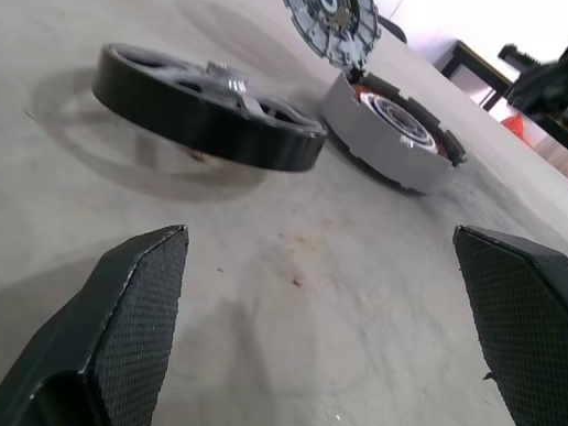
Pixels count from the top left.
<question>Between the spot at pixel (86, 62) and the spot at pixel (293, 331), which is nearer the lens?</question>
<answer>spot at pixel (293, 331)</answer>
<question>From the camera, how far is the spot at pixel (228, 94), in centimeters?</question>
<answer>14.5</answer>
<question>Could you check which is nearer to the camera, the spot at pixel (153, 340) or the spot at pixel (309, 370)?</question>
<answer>spot at pixel (153, 340)</answer>
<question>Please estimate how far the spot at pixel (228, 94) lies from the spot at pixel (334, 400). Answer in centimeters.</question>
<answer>9.9</answer>
